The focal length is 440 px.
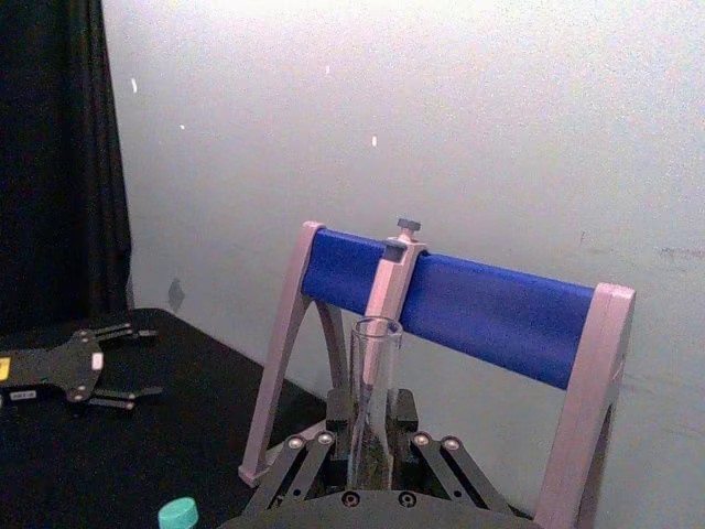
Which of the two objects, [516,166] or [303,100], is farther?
[303,100]

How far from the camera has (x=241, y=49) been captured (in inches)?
25.03

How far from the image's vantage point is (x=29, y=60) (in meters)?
0.822

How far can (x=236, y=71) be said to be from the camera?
2.137 ft

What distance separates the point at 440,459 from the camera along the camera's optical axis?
130 millimetres

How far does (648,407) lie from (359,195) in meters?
0.358

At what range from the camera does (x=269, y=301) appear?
685mm

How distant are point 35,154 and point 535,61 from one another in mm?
921

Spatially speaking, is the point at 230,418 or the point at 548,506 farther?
the point at 230,418

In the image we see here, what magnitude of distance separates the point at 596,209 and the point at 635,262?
2.07 inches

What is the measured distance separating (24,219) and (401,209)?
2.622 ft

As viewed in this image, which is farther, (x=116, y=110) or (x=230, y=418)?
(x=116, y=110)

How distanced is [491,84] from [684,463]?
0.362 m

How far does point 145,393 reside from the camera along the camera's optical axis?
402mm

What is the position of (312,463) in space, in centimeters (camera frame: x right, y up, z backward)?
(-1.1, -5.8, -12.6)

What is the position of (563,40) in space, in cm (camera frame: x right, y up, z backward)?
(17.9, 18.9, -36.1)

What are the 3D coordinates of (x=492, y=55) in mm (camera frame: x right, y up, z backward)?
(133, 195, -401)

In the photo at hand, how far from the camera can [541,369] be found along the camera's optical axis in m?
0.288

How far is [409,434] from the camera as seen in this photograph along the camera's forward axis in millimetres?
142

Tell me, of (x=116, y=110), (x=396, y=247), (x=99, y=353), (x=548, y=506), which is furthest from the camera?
(x=116, y=110)

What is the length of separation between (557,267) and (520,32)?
0.696ft

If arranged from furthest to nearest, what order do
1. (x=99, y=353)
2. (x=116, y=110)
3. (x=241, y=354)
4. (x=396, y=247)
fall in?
1. (x=116, y=110)
2. (x=241, y=354)
3. (x=99, y=353)
4. (x=396, y=247)

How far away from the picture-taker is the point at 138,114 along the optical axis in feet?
2.834
